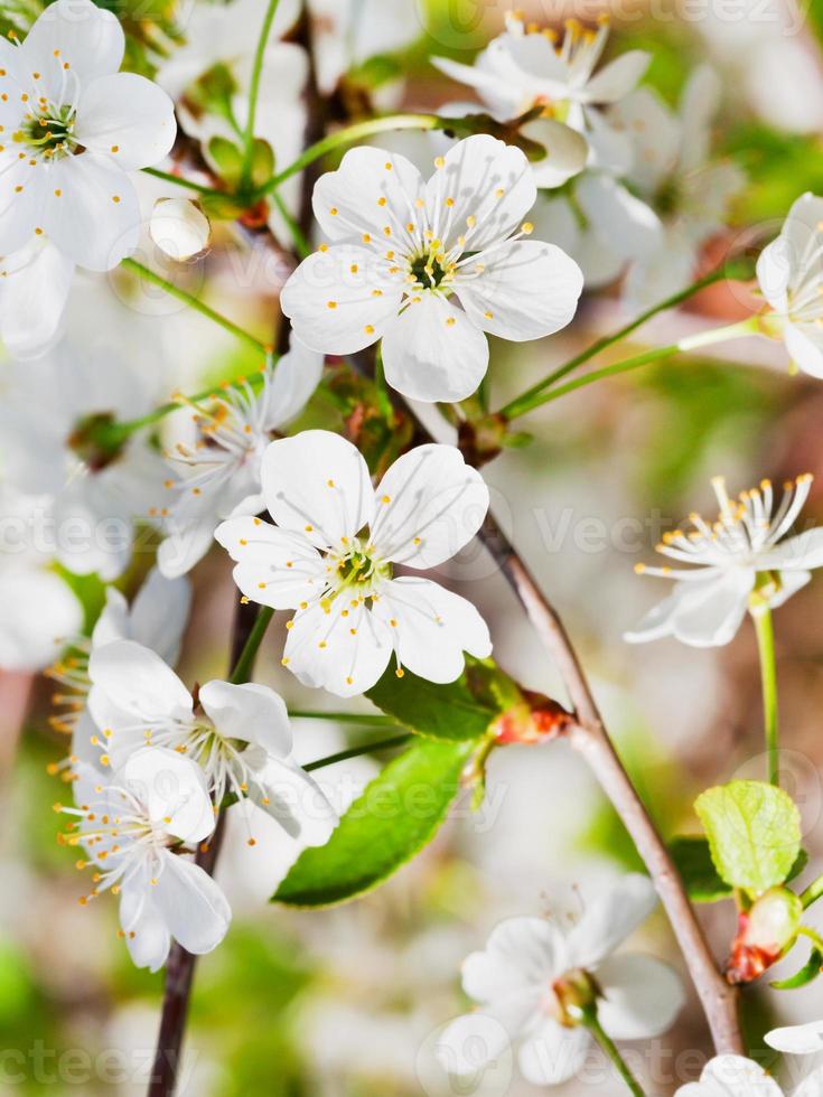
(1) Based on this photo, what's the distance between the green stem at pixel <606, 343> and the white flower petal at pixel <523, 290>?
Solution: Close to 2 cm.
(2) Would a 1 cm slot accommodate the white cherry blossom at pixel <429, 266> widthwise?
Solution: No.
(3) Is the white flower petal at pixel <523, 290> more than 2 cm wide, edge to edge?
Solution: No.
